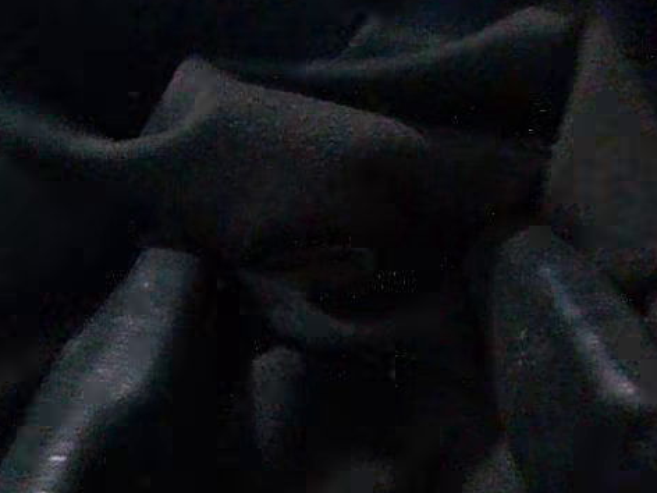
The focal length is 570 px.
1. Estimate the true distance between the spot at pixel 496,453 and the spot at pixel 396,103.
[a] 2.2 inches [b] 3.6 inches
a
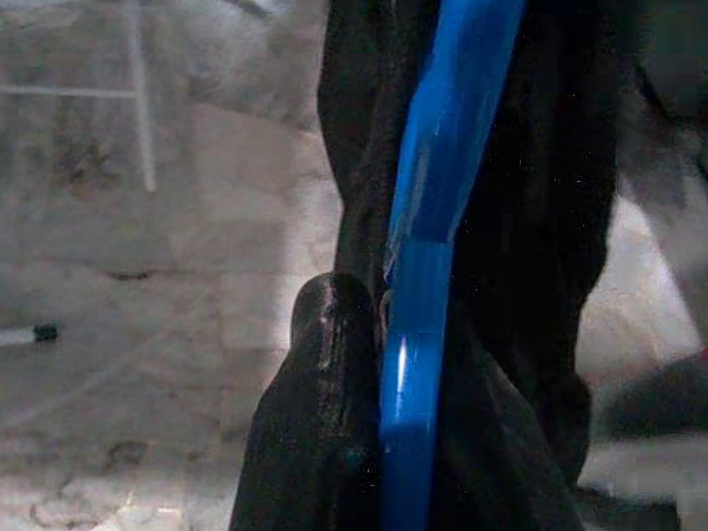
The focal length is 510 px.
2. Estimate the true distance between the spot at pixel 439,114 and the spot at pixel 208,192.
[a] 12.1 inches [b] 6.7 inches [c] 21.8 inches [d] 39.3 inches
d
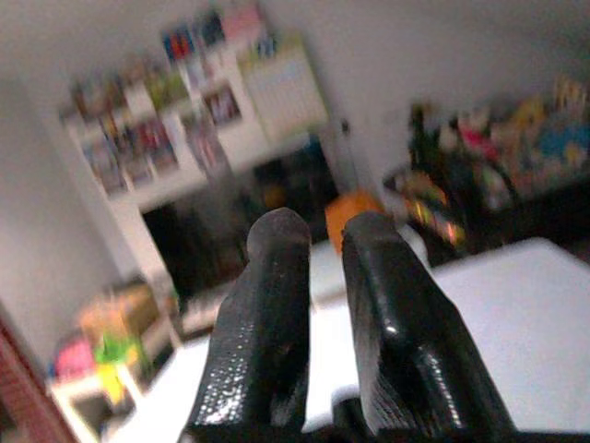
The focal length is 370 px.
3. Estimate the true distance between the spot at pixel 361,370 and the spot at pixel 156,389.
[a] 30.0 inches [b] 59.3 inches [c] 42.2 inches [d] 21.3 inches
a
